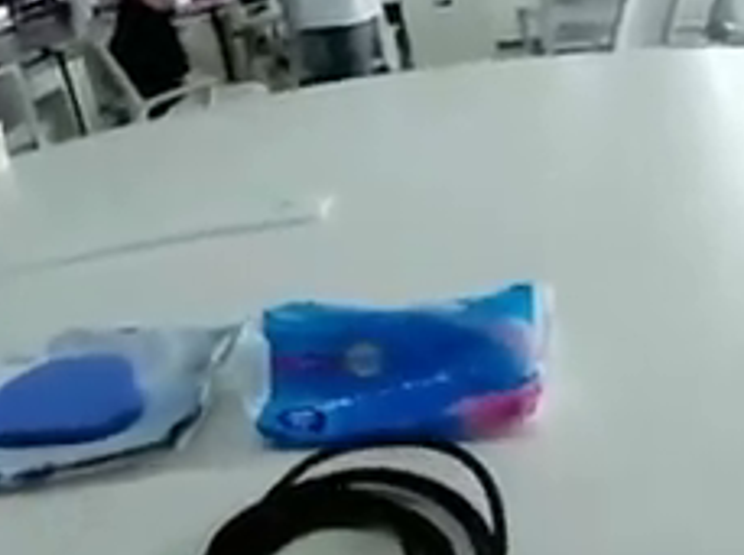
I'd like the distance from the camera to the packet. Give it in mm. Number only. 325
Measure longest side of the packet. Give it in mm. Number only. 131
